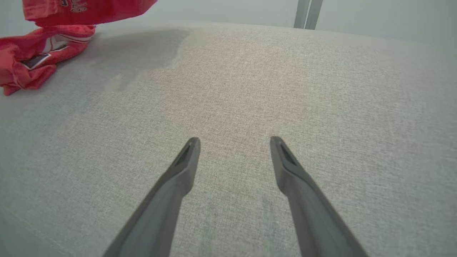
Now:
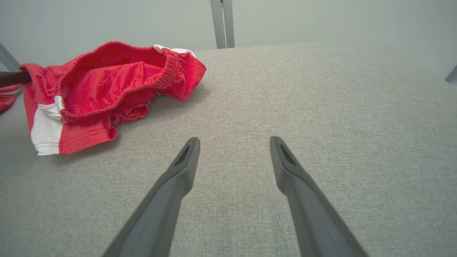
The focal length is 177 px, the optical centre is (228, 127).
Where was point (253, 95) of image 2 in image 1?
[370, 104]
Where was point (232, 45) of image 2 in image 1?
[313, 27]
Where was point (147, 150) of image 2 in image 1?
[229, 146]
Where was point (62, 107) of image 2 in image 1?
moved
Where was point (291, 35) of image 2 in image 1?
[392, 27]
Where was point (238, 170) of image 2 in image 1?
[350, 209]
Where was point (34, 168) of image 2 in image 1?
[99, 131]
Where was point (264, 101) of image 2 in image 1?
[386, 116]
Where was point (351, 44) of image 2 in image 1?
out of view
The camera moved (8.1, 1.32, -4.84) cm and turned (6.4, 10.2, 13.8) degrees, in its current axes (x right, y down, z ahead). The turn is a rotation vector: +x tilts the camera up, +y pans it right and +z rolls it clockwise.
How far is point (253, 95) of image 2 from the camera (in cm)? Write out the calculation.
In image 1: (370, 104)
Lens distortion: small
With the camera's turn undone = (370, 104) rotated by (-6.4, -10.2, -13.8) degrees = (317, 100)
Parallax in x = 317 - 253 = 64 px
Pixels from centre = 317 - 228 = 89 px
Depth = (focal length × move right - pixels from centre × move ahead) / parallax = (177 × 8.1 - 89 × (-4.84)) / 64 = (1433.7 - (-430.76)) / 64 = 1864.46 / 64 = 29.1 cm
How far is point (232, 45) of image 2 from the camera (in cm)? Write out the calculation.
In image 1: (313, 27)
Lens distortion: small
With the camera's turn undone = (313, 27) rotated by (-6.4, -10.2, -13.8) degrees = (253, 44)
Parallax in x = 253 - 232 = 21 px
Pixels from centre = 253 - 228 = 25 px
Depth = (focal length × move right - pixels from centre × move ahead) / parallax = (177 × 8.1 - 25 × (-4.84)) / 21 = (1433.7 - (-121)) / 21 = 1554.7 / 21 = 74.0 cm
